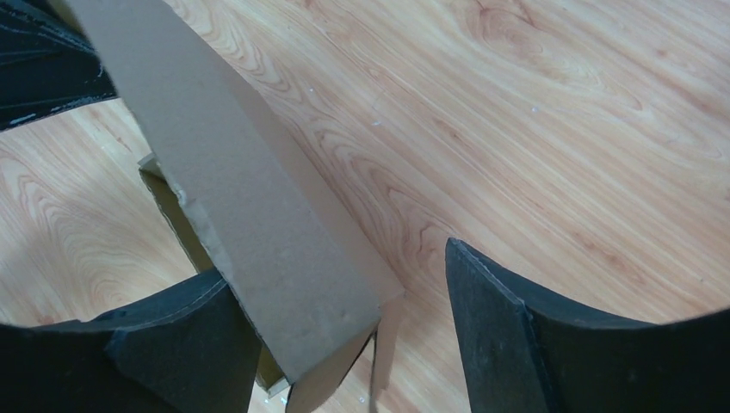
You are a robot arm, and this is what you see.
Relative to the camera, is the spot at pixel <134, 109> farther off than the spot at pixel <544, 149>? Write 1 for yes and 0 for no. 0
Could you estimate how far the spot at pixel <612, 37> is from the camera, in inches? Close to 11.9 in.
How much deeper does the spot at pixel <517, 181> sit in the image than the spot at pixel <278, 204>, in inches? Estimated 6.6 in.
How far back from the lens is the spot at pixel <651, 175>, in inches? About 10.7 in.
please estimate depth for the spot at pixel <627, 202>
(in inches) About 10.6 in.
